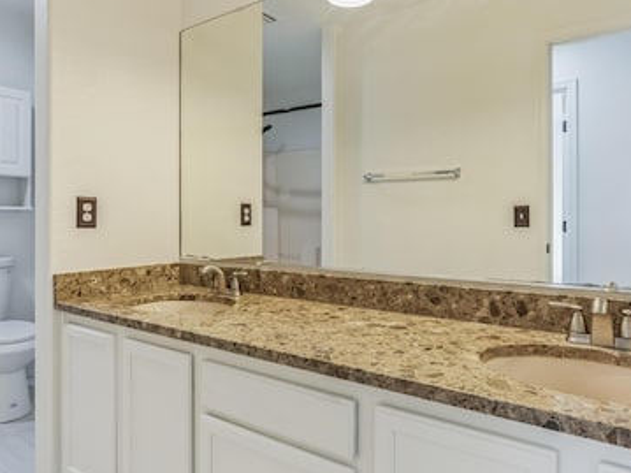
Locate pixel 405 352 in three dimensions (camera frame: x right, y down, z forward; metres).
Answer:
(0.20, 0.26, 1.10)

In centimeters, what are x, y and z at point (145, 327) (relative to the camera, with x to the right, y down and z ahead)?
(-49, 26, 141)

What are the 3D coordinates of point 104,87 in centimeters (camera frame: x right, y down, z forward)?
(-81, -58, 188)

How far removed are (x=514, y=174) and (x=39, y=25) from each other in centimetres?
171

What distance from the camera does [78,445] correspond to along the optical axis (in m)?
1.70

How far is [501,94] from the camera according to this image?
1465 millimetres

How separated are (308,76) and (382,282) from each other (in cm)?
83

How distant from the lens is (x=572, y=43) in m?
1.34

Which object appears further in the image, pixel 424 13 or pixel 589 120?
pixel 424 13

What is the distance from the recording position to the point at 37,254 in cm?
179

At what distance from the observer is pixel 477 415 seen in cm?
88

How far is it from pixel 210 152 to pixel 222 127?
12 cm

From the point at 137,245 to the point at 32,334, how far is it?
102cm

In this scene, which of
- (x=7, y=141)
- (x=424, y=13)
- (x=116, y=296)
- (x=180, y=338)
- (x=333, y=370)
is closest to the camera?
(x=333, y=370)

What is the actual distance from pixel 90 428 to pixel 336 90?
1449mm

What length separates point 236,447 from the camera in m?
1.21

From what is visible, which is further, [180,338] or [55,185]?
[55,185]

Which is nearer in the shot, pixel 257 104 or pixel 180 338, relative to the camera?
pixel 180 338

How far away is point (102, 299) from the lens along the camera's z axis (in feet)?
5.91

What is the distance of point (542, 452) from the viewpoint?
0.81 meters

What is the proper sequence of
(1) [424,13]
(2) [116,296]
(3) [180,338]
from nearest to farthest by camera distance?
(3) [180,338], (1) [424,13], (2) [116,296]

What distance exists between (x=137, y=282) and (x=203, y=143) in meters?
0.66

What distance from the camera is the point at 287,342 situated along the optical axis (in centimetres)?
118
